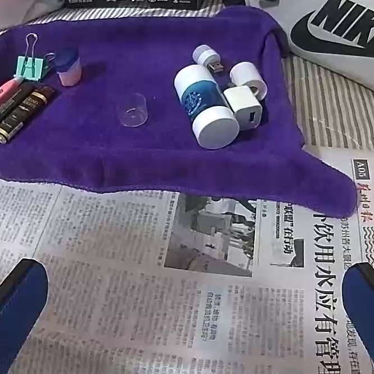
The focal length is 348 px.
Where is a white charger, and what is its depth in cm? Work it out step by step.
Location: (243, 108)
Edge pixels: (236, 86), (255, 127)
Span in pixels = √((255 - 236)² + (127 - 86)²) = 45 px
Physical span ≈ 3.9 cm
Depth = focal length × physical span / span in pixels = 348 × 3.9 / 45 = 30.2 cm
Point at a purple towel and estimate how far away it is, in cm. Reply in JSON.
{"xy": [97, 152], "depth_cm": 24.5}
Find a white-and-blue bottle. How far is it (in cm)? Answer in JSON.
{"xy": [204, 106], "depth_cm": 27.4}
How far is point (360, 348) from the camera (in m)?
0.184
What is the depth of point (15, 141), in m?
0.298
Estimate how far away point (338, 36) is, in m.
0.321
